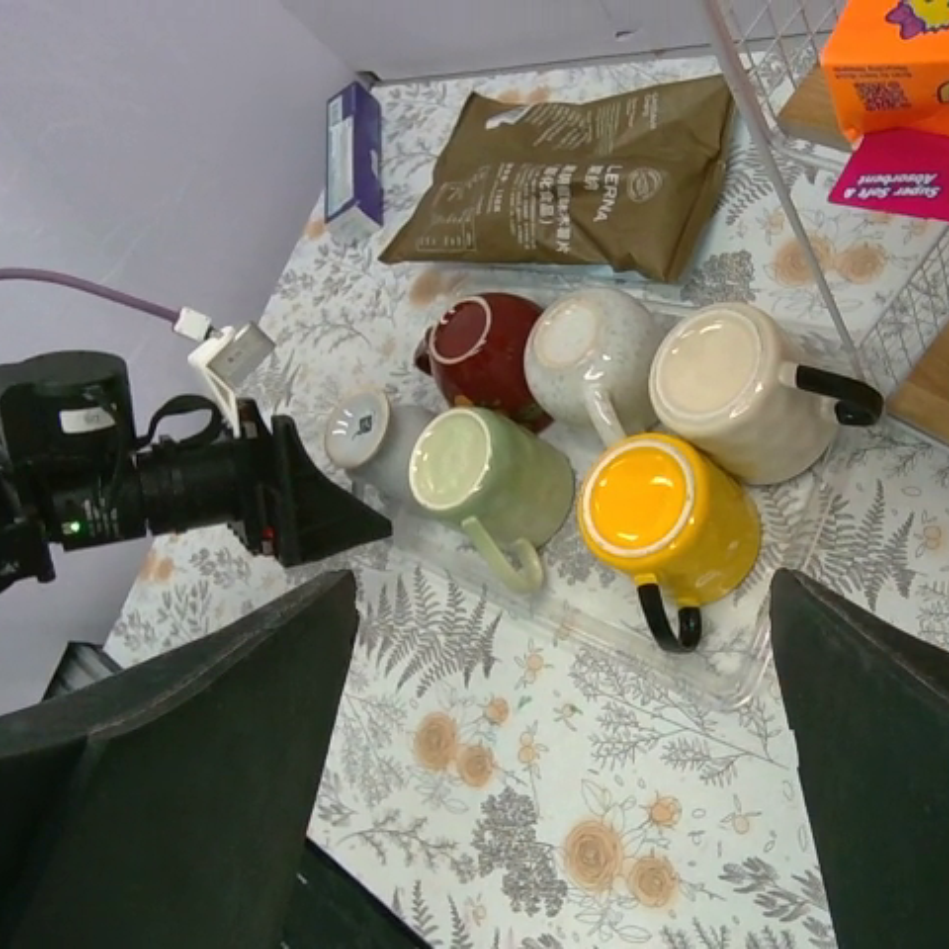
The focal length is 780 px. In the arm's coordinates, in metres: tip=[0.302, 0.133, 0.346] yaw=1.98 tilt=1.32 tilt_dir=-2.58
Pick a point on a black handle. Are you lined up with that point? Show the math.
Black handle: at (859, 404)
Spot straight below the gripper: (888, 732)
Error right in the image ≈ 0.020 m, ignoring height (the point only appears left of the landing spot because of the viewpoint)
Error up in the image ≈ 0.166 m
Image right, in the arm's axes = (cos(yaw), sin(yaw)) = (cos(1.98), sin(1.98)) = (-0.398, 0.917)
Image up, in the arm's axes = (-sin(yaw), cos(yaw)) = (-0.917, -0.398)
Move = error right * image right + error up * image up = 0.020 * (-0.398, 0.917) + 0.166 * (-0.917, -0.398) = (-0.160, -0.048) m
Target = tip + move = (0.302, 0.133) + (-0.160, -0.048) = (0.142, 0.085) m
Distance to move = sqrt((-0.160)^2 + (-0.048)^2) = 0.167 m
Lined up (within 0.02 m)? 0.167 >= 0.02, so no
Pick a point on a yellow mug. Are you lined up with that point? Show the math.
Yellow mug: at (667, 518)
Spot straight below the gripper: (888, 732)
Error right in the image ≈ -0.083 m
Error up in the image ≈ 0.109 m
Image right, in the arm's axes = (cos(yaw), sin(yaw)) = (cos(1.98), sin(1.98)) = (-0.398, 0.917)
Image up, in the arm's axes = (-sin(yaw), cos(yaw)) = (-0.917, -0.398)
Move = error right * image right + error up * image up = -0.083 * (-0.398, 0.917) + 0.109 * (-0.917, -0.398) = (-0.067, -0.119) m
Target = tip + move = (0.302, 0.133) + (-0.067, -0.119) = (0.235, 0.014) m
Distance to move = sqrt((-0.067)^2 + (-0.119)^2) = 0.137 m
Lined up (within 0.02 m)? 0.137 >= 0.02, so no
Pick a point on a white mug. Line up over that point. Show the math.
White mug: at (732, 384)
Spot straight below the gripper: (888, 732)
Error right in the image ≈ -0.038 m
Error up in the image ≈ 0.177 m
Image right, in the arm's axes = (cos(yaw), sin(yaw)) = (cos(1.98), sin(1.98)) = (-0.398, 0.917)
Image up, in the arm's axes = (-sin(yaw), cos(yaw)) = (-0.917, -0.398)
Move = error right * image right + error up * image up = -0.038 * (-0.398, 0.917) + 0.177 * (-0.917, -0.398) = (-0.147, -0.105) m
Target = tip + move = (0.302, 0.133) + (-0.147, -0.105) = (0.155, 0.028) m
Distance to move = sqrt((-0.147)^2 + (-0.105)^2) = 0.181 m
Lined up before moving (within 0.02 m)? 0.181 >= 0.02, so no
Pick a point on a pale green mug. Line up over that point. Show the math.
Pale green mug: at (485, 475)
Spot straight below the gripper: (888, 732)
Error right in the image ≈ -0.204 m
Error up in the image ≈ 0.160 m
Image right, in the arm's axes = (cos(yaw), sin(yaw)) = (cos(1.98), sin(1.98)) = (-0.398, 0.917)
Image up, in the arm's axes = (-sin(yaw), cos(yaw)) = (-0.917, -0.398)
Move = error right * image right + error up * image up = -0.204 * (-0.398, 0.917) + 0.160 * (-0.917, -0.398) = (-0.066, -0.251) m
Target = tip + move = (0.302, 0.133) + (-0.066, -0.251) = (0.236, -0.118) m
Distance to move = sqrt((-0.066)^2 + (-0.251)^2) = 0.260 m
Lined up before moving (within 0.02 m)? 0.260 >= 0.02, so no
